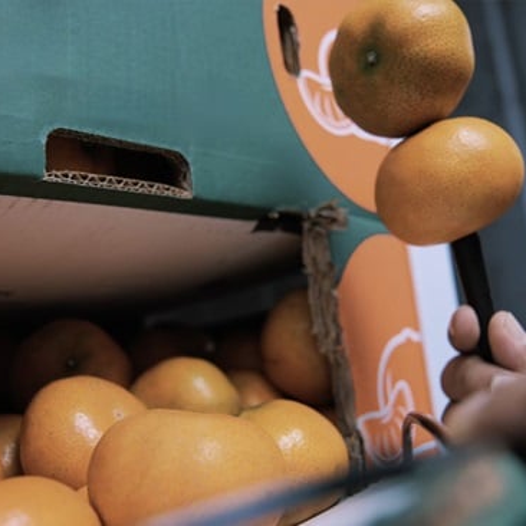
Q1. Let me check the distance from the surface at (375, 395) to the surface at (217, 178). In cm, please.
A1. The estimated distance from the surface at (217, 178) to the surface at (375, 395) is 15.3 centimeters.

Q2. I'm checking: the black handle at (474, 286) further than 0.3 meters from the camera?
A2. yes

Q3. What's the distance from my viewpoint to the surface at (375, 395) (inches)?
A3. Along the camera's viewing axis, the surface at (375, 395) is 19.8 inches out.

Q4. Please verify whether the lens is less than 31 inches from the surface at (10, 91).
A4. yes

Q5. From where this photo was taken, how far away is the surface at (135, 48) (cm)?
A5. The z-distance from the camera to the surface at (135, 48) is 41.9 centimeters.

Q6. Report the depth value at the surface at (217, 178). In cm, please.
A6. The surface at (217, 178) appears at a camera distance of 44.0 centimeters.

